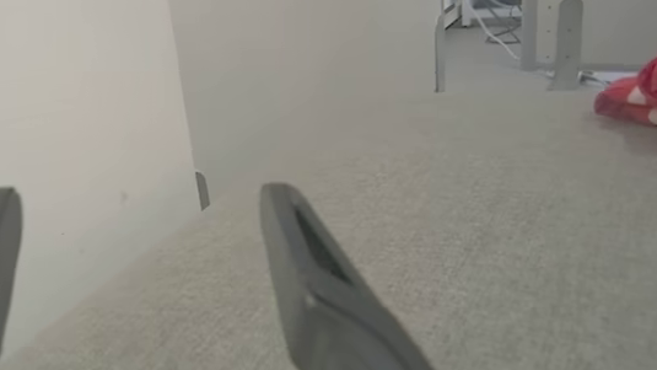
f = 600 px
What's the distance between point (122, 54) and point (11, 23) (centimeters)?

10.6 cm.

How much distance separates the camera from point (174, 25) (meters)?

0.494 m.

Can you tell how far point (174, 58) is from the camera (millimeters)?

499 mm.

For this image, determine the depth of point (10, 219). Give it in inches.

3.5 in.

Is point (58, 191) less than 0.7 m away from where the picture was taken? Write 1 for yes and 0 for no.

1

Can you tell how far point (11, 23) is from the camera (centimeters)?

34.2 cm.

